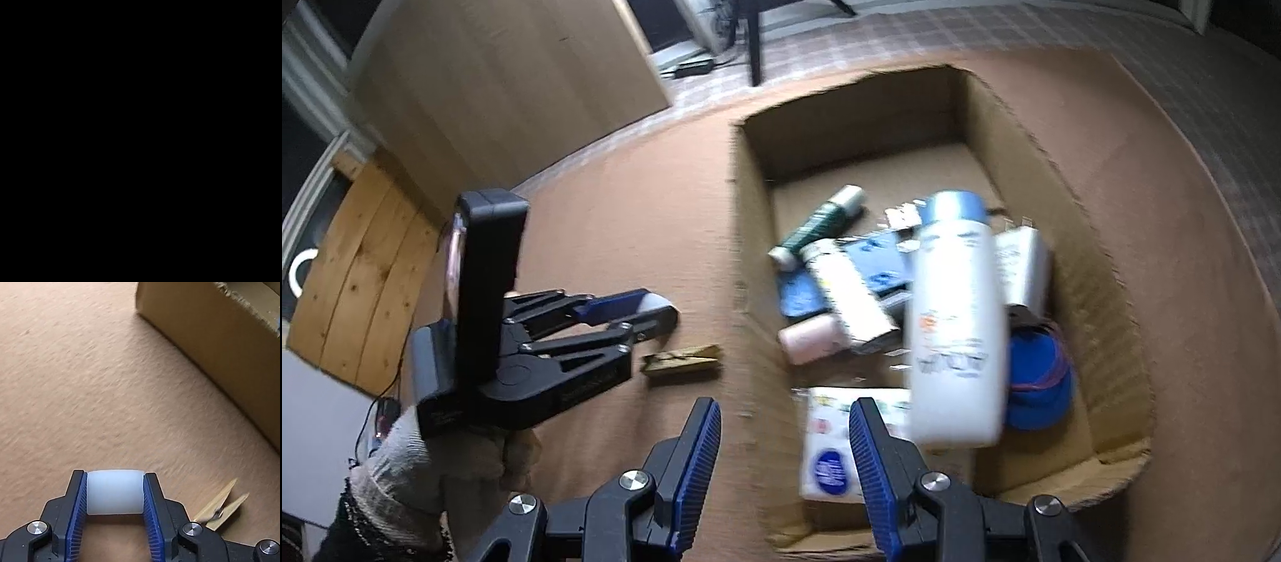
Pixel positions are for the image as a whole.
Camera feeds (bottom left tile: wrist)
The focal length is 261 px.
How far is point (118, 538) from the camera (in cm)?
11.2
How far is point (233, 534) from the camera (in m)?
0.114
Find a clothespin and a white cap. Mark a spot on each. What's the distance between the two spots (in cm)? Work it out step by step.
Clothespin: at (217, 504), depth ≈ 11.7 cm
White cap: at (114, 492), depth ≈ 11.4 cm
Difference in the image plane ≈ 5.2 cm
Depth difference = 11.7 - 11.4 = 0.3 cm
Straight-line distance = sqrt(difference in the image plane^2 + depth difference^2) = sqrt(5.2^2 + 0.3^2) = 5.2 cm
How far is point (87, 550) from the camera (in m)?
0.109
